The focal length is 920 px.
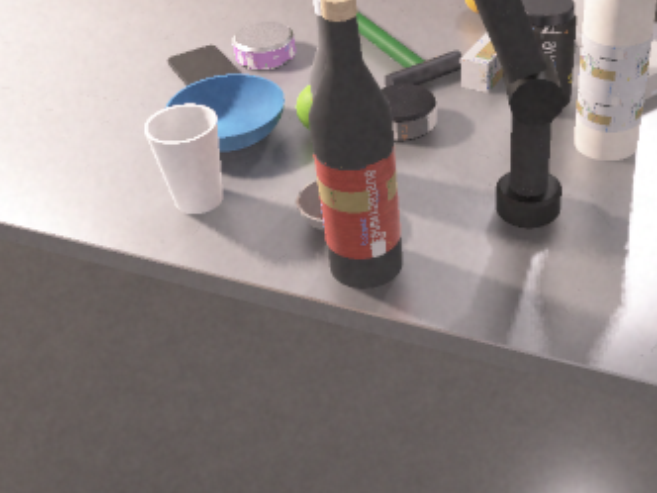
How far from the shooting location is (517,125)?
91.2 centimetres

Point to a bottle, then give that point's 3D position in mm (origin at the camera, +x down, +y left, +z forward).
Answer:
(355, 155), at (-82, -24, 825)

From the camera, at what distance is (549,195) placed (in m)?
0.96

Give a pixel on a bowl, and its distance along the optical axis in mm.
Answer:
(236, 107), 1201 mm

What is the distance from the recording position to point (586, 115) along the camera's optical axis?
1.03m

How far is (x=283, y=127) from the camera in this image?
117.2 cm

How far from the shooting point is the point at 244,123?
3.873 ft

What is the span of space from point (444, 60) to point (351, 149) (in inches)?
17.56

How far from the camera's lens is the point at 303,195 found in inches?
40.06

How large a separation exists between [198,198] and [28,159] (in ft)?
0.87

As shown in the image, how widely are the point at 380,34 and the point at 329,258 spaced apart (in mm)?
468

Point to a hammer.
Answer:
(406, 56)

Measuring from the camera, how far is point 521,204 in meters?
0.95

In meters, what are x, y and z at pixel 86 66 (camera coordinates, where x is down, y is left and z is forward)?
(-0.256, 0.341, 1.343)

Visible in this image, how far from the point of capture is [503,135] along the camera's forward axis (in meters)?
1.11

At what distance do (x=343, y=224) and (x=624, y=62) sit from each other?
0.36 meters

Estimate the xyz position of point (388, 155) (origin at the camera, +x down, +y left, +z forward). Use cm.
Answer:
(-8.4, -5.5, 84.6)
